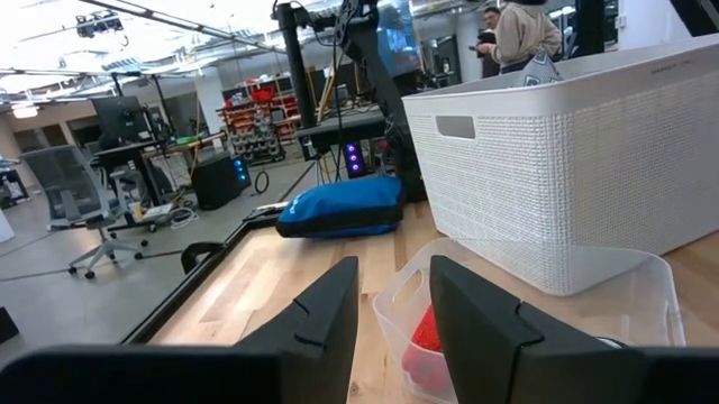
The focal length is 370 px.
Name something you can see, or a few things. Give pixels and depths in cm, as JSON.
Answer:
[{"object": "white bin", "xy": [539, 168], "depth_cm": 33.4}]

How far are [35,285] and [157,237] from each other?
1094 mm

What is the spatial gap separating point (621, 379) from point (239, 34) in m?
6.392

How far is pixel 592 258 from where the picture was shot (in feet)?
1.088

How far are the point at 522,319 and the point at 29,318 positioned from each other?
3.859m

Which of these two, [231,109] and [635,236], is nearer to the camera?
[635,236]

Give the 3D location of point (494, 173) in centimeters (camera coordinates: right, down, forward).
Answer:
(13.7, -3.3, 37.7)

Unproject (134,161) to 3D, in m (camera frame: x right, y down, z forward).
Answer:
(-2.362, -0.460, 3.730)

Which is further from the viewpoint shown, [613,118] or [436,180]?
[436,180]

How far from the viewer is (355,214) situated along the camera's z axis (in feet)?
2.062

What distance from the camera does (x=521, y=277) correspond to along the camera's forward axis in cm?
41.0

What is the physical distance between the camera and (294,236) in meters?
0.655

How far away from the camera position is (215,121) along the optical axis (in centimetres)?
560.5

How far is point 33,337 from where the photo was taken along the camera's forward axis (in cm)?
249.7

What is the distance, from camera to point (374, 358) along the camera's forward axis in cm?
35.5

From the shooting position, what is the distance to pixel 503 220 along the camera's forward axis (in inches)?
15.73

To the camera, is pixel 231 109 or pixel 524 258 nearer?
pixel 524 258

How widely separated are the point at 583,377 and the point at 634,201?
377 millimetres
